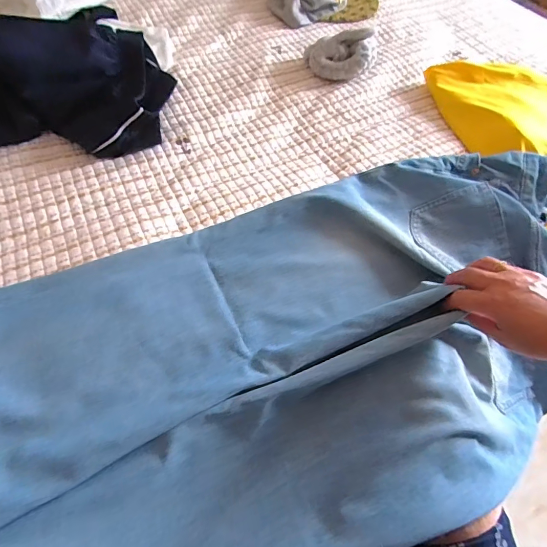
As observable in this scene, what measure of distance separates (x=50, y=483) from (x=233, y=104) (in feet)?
1.89

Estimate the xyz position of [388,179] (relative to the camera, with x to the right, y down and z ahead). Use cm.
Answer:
(16.0, -13.1, 53.9)

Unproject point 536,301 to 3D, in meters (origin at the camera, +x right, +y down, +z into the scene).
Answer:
(0.245, 0.025, 0.364)

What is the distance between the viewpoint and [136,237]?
1.567 feet

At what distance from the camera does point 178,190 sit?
540 millimetres

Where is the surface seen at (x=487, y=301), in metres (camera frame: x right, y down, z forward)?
(0.211, 0.027, 0.385)

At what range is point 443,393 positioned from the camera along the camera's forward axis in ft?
1.36

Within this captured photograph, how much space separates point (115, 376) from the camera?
400 mm

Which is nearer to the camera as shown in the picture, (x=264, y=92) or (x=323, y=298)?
(x=323, y=298)

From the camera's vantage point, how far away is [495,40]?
808 mm

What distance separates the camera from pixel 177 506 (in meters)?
0.37

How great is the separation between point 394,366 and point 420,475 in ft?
0.34

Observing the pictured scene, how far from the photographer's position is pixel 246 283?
462 millimetres

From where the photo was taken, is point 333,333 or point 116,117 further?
point 116,117

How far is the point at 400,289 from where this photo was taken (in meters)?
0.48

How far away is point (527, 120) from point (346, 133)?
28.4 centimetres

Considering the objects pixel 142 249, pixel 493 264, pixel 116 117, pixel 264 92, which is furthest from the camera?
pixel 264 92

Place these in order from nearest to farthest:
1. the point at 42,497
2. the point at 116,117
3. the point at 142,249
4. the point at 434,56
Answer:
1. the point at 42,497
2. the point at 142,249
3. the point at 116,117
4. the point at 434,56

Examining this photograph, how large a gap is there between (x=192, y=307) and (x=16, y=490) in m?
0.22

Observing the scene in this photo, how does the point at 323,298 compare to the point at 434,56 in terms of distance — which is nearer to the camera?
the point at 323,298

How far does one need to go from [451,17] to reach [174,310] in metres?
0.90

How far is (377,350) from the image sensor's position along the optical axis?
423 mm

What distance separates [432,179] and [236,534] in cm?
47.2
